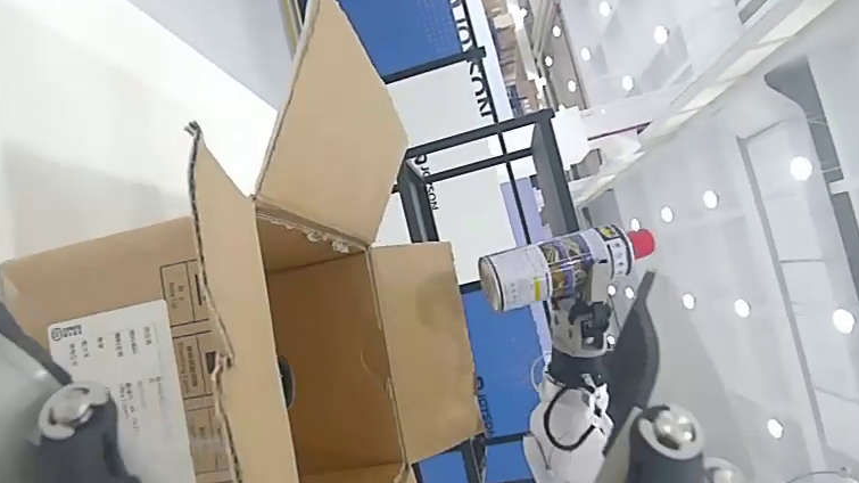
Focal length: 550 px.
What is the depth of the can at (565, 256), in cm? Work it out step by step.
Real size: about 6.5 cm
Opposite edges: (560, 235), (576, 294)
Apparent size = sqrt((576 - 560)^2 + (294 - 235)^2) = 61 px
Distance = focal length * real size / apparent size = 550 * 6.5 / 61 = 58.6 cm
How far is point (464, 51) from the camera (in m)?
3.513
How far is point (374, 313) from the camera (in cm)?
54.6
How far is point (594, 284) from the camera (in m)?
0.582
